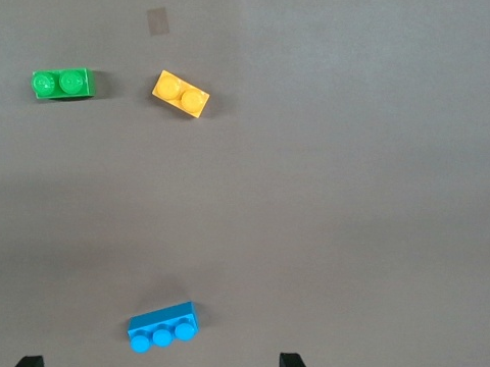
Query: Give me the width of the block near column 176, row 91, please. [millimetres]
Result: Close to 30 millimetres.
